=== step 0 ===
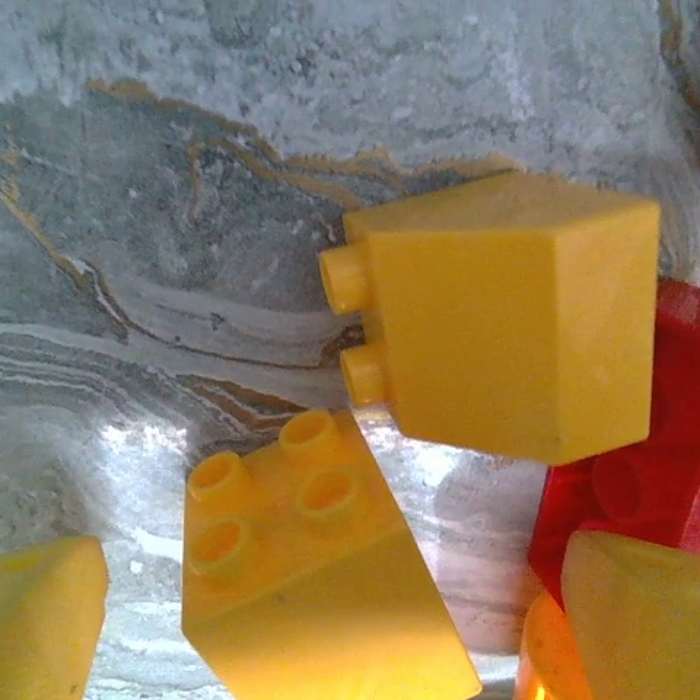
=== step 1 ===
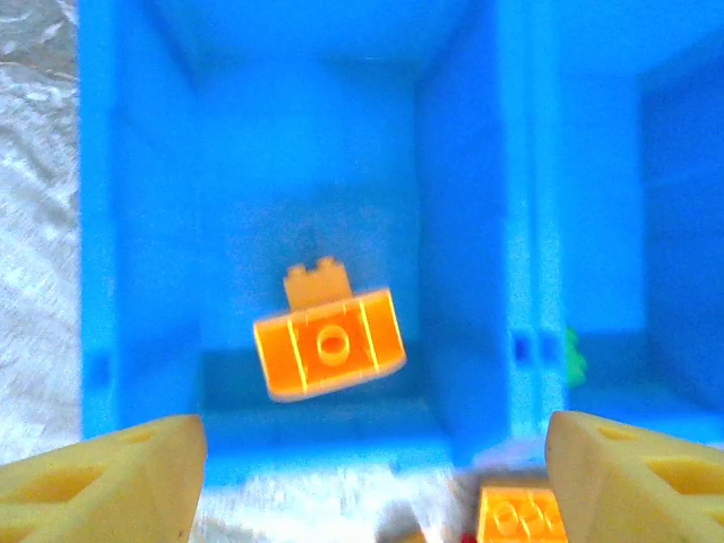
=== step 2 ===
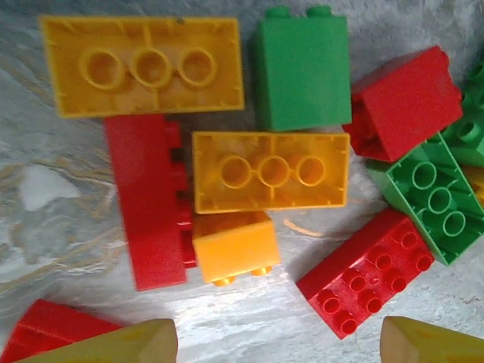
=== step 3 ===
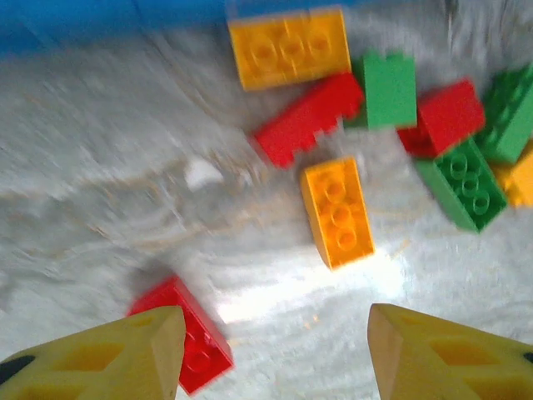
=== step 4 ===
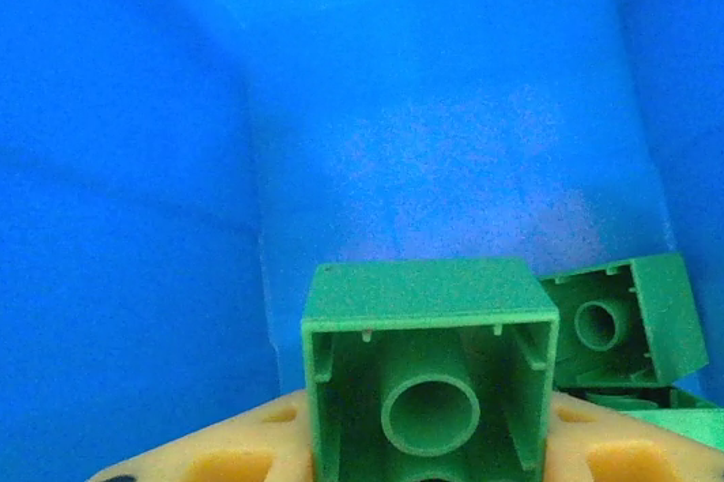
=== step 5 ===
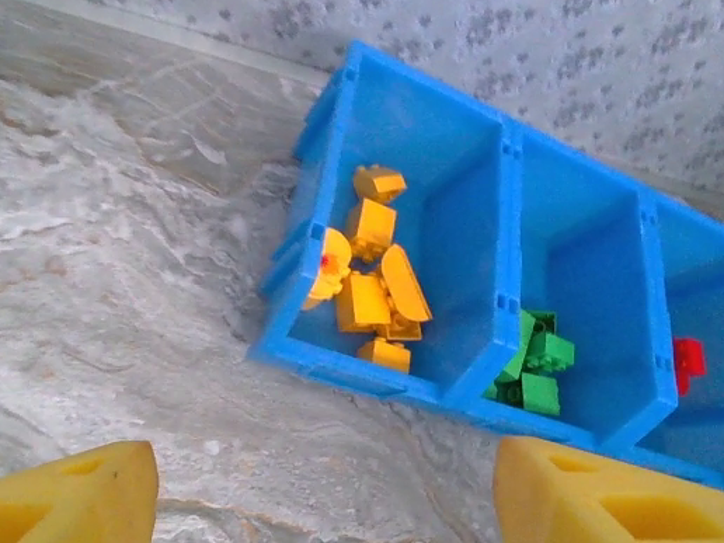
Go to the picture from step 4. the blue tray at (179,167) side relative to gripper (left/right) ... Left
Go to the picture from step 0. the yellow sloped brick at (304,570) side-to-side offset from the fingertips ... Left 0.4 centimeters
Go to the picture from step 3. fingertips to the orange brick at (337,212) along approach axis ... 10.9 centimeters
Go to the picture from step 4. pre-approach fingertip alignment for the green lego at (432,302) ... Right 0.1 centimeters, up 3.2 centimeters
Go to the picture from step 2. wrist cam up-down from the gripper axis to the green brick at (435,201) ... Up 0.2 centimeters
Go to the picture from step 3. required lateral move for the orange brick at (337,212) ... Right
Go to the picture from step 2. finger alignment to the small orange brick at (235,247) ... Left 1.6 centimeters, up 0.1 centimeters
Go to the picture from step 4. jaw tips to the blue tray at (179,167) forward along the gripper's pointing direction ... 5.8 centimeters
